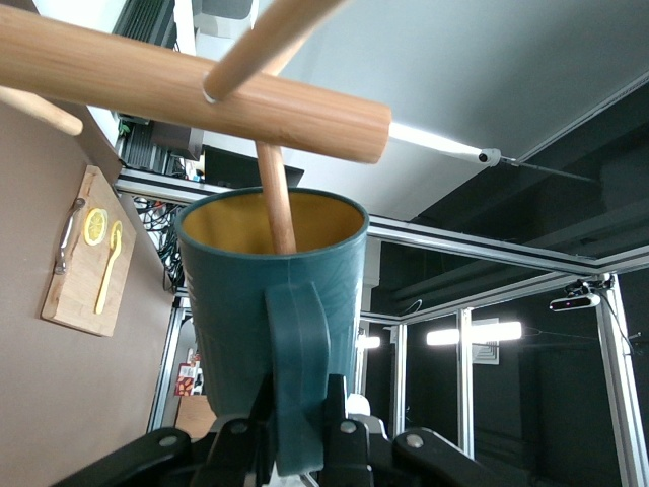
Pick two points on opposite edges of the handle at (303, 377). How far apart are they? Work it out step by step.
True size ~ 1.7 cm
Edge pixels: (275, 380), (326, 376)
Apparent size = sqrt((326 - 275)**2 + (380 - 376)**2) = 51 px
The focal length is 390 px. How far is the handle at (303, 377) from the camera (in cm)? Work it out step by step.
Depth = focal length * true size / apparent size = 390 * 1.7 / 51 = 13.0 cm
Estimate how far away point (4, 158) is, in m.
0.400
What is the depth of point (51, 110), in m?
0.189
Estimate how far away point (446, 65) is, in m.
2.921
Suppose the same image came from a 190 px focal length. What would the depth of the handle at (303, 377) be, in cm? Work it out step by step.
Depth = focal length * true size / apparent size = 190 * 1.7 / 51 = 6.3 cm
